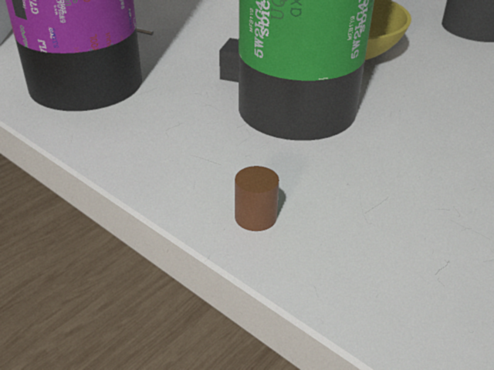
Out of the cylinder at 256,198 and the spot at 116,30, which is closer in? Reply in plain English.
The nearer one is the cylinder at 256,198.
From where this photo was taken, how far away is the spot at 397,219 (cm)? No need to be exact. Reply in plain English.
About 29 centimeters from the camera.
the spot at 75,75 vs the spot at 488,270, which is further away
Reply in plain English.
The spot at 75,75 is further away.
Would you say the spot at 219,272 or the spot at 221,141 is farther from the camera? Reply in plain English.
The spot at 221,141 sits farther back.
